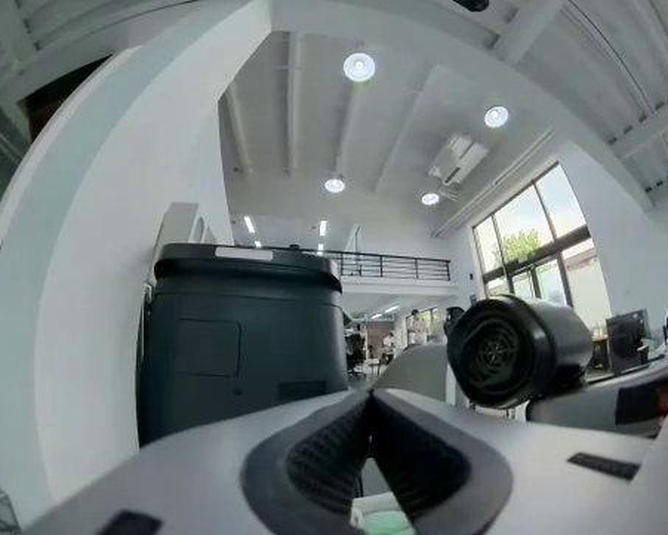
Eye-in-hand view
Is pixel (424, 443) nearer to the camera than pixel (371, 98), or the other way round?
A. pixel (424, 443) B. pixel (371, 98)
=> A.
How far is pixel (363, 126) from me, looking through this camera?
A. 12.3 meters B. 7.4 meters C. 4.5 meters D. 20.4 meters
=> C.
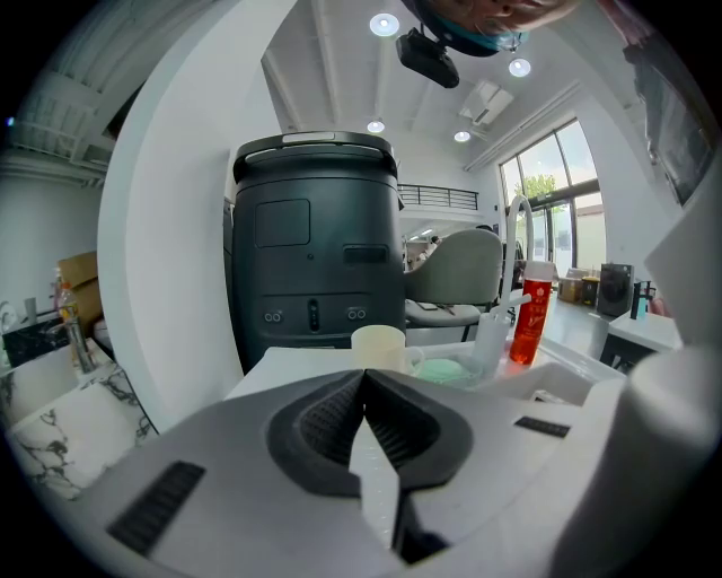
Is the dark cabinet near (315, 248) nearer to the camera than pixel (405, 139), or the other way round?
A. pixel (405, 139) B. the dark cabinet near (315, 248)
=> B.
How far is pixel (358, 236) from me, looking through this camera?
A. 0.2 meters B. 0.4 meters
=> B.
